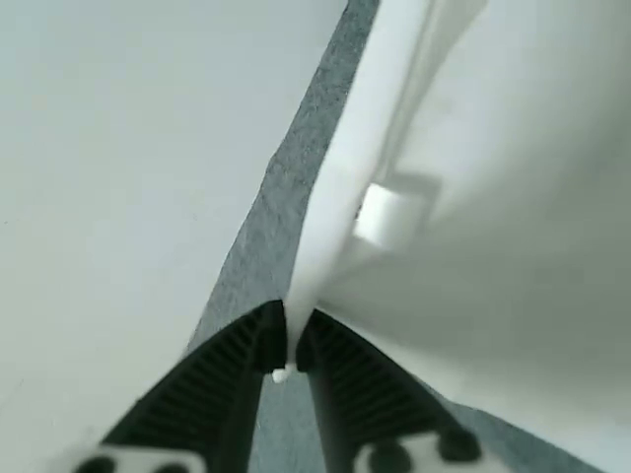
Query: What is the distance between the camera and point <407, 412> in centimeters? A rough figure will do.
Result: It's 9 cm away.
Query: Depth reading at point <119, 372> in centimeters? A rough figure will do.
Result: Around 44 cm.
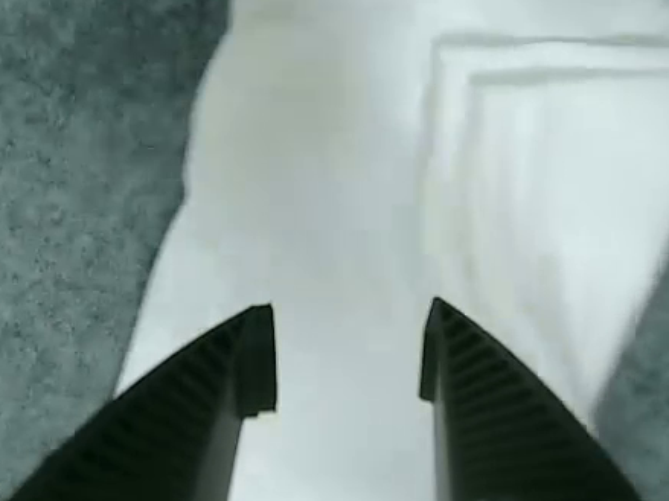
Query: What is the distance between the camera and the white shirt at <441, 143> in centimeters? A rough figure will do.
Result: It's 21 cm away.
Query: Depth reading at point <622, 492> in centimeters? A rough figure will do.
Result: Around 8 cm.
